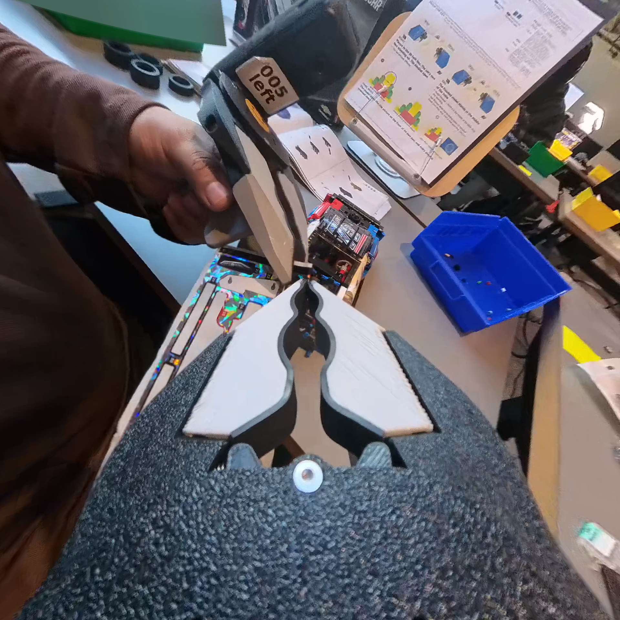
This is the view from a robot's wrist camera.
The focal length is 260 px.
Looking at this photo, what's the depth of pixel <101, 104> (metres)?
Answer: Close to 0.180m.
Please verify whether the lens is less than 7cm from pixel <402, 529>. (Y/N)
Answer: Y
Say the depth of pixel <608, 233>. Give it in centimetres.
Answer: 159.0cm from the camera.
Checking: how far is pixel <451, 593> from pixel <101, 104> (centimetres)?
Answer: Roughly 28.5cm.
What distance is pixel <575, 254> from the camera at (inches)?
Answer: Approximately 56.6in.
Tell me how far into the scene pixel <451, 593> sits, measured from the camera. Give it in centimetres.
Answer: I'd say 3.8cm.
